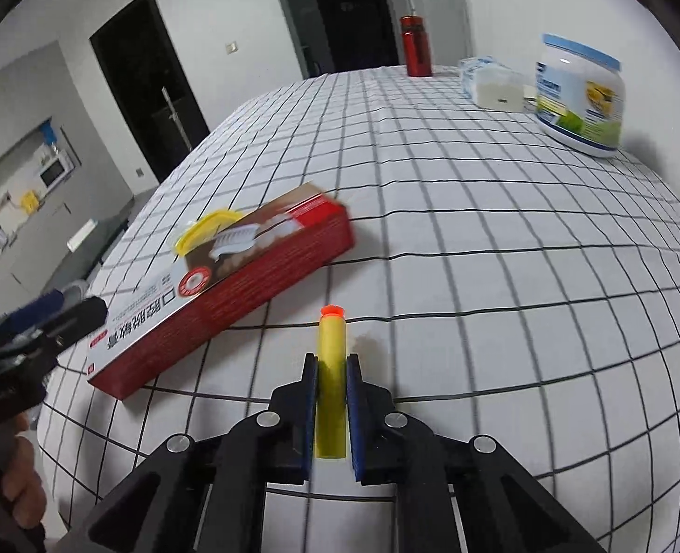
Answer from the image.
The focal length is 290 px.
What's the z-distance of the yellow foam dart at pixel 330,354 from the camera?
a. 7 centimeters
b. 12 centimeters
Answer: b. 12 centimeters
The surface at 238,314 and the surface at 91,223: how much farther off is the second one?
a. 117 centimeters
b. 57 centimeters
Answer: a. 117 centimeters
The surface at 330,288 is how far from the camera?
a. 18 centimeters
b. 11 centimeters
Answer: a. 18 centimeters
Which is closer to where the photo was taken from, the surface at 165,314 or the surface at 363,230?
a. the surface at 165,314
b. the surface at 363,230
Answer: a. the surface at 165,314
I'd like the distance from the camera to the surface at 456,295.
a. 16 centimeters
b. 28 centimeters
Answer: a. 16 centimeters
